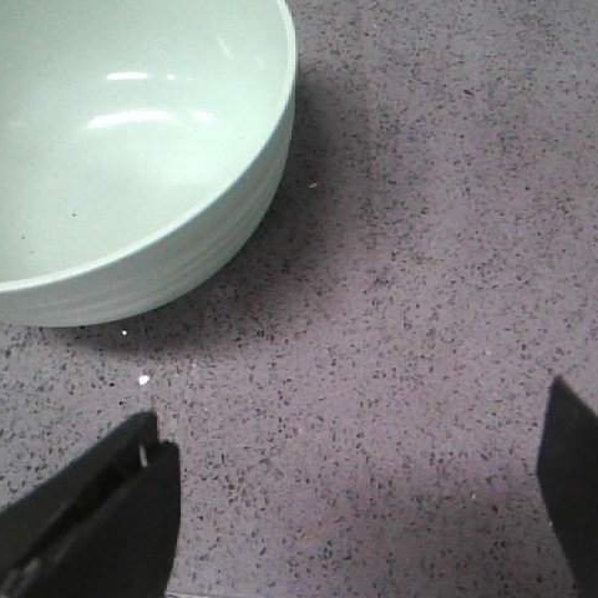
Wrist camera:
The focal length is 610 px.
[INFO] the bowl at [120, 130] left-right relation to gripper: left
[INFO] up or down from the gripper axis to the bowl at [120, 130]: up
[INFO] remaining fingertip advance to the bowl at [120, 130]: 244mm
